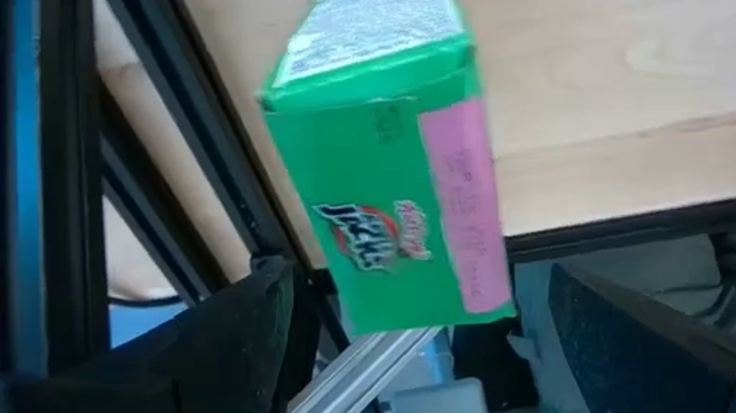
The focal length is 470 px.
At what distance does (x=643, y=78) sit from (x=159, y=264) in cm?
24.2

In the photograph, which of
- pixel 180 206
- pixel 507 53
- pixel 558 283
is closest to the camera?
pixel 558 283

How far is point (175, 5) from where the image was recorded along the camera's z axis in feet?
0.60

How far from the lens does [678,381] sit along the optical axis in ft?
0.22

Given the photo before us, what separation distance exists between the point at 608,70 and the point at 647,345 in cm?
15.2

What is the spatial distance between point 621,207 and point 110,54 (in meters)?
0.24

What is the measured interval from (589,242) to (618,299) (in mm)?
176

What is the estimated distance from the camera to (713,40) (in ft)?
0.59

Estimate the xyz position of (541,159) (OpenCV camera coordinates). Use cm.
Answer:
(8.1, -2.2, 21.8)

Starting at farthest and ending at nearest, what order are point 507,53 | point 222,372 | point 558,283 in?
point 507,53, point 558,283, point 222,372

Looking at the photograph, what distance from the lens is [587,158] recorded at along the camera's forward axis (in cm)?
21.6

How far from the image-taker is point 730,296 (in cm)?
48.4

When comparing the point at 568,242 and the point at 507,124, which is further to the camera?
the point at 568,242

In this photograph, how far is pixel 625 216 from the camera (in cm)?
23.6

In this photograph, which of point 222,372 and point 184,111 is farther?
point 184,111

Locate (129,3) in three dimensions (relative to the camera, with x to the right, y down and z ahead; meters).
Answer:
(-0.086, -0.074, 0.172)

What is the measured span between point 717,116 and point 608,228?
72 mm

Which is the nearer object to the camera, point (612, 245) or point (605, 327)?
point (605, 327)

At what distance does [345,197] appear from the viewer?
94 mm

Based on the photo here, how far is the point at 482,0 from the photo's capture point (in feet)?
0.58

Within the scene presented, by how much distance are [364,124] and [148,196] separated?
0.551ft

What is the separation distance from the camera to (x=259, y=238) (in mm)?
238

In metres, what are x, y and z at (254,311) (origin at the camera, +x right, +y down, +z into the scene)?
(-0.019, 0.018, 0.082)
